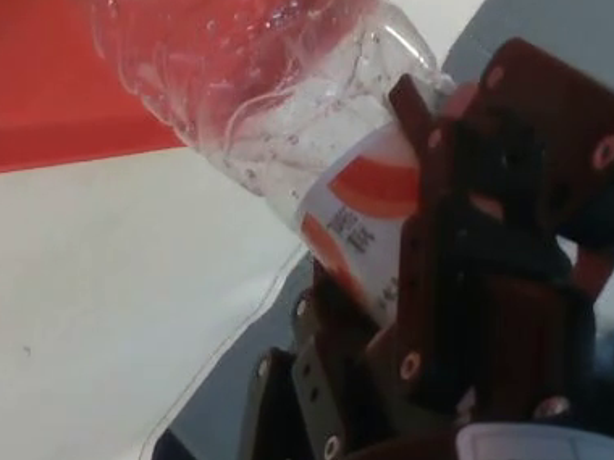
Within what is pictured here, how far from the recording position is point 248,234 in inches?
24.16

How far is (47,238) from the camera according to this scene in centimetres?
43.3

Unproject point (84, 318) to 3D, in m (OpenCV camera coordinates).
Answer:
(-0.120, 0.048, 0.523)

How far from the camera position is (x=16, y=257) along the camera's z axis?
426 mm

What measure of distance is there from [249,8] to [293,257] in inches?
19.29

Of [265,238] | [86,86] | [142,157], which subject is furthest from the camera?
[265,238]

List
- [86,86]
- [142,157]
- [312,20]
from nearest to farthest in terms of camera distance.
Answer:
[312,20], [86,86], [142,157]

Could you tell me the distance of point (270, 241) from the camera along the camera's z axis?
0.66 m

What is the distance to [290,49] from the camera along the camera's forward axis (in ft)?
0.75

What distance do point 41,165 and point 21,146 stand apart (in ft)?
0.03

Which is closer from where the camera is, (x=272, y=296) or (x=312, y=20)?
(x=312, y=20)

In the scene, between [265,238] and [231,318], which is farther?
[231,318]

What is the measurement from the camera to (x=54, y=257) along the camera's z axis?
45.1 centimetres

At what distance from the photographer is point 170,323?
2.060 ft

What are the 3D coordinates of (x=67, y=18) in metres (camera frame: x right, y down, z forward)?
(-0.080, -0.070, 0.332)

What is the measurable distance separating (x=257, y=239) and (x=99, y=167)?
0.22 meters

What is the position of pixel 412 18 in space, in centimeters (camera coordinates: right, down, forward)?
(5.9, -11.8, 56.2)

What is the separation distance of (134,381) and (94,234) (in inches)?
8.73

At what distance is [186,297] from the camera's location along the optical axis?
61.7 centimetres

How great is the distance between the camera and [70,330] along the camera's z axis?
0.52 metres

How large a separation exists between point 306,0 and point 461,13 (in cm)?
40.2

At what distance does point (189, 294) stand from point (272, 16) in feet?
1.30

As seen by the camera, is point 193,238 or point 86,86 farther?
point 193,238
